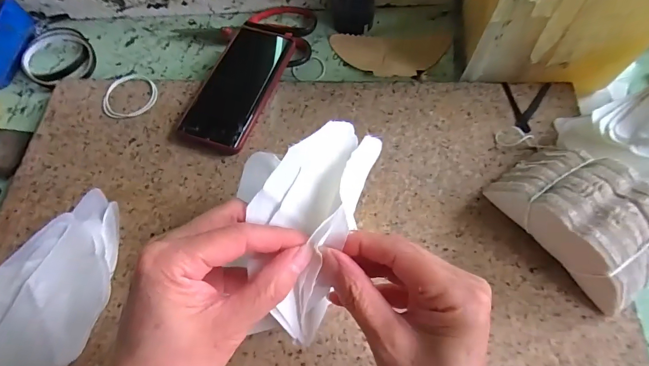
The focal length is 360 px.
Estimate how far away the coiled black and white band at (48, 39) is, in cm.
47.7
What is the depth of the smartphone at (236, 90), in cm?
41.4
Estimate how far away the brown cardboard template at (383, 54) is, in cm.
45.2
